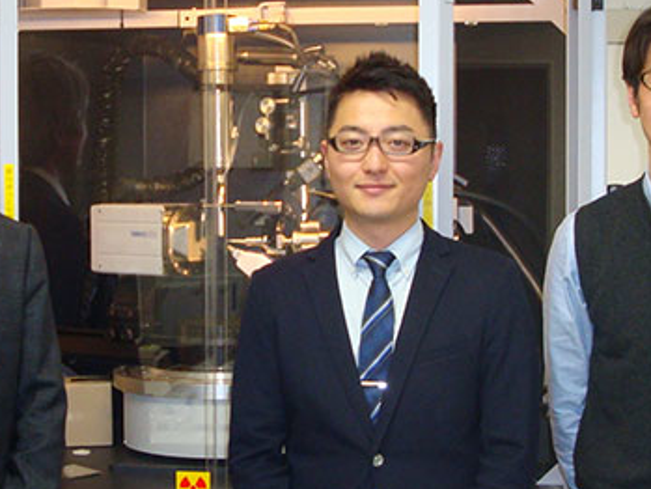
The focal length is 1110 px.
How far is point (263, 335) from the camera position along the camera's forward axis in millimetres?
1727

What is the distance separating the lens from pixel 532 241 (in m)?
2.64

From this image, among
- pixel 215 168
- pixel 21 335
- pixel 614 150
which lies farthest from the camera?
pixel 614 150

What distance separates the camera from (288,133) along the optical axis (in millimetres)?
2459

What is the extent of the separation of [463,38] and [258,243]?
0.63m

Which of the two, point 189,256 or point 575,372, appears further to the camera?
point 189,256

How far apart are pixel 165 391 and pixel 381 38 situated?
92cm

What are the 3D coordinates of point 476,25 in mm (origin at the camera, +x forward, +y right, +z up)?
(2473, 335, 486)

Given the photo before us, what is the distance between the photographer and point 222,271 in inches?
92.7

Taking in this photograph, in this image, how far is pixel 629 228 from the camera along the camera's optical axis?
68.9 inches

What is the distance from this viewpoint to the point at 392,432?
64.7 inches

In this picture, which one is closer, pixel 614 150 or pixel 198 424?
pixel 198 424

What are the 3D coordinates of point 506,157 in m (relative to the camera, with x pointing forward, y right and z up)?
(2.65, 0.43, 0.21)

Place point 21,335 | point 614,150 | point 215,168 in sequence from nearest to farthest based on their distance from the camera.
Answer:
point 21,335 < point 215,168 < point 614,150

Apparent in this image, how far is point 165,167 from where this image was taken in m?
2.50

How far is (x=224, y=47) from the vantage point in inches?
94.1

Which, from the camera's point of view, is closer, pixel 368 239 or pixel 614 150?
pixel 368 239

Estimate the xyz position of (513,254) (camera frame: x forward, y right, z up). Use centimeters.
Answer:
(268, 45, -2)

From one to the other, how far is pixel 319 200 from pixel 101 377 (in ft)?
2.21

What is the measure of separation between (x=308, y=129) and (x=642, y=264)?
972mm

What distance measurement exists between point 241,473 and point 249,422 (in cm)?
8

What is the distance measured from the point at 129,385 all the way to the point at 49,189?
1.57 feet

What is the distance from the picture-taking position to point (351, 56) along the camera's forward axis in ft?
8.37
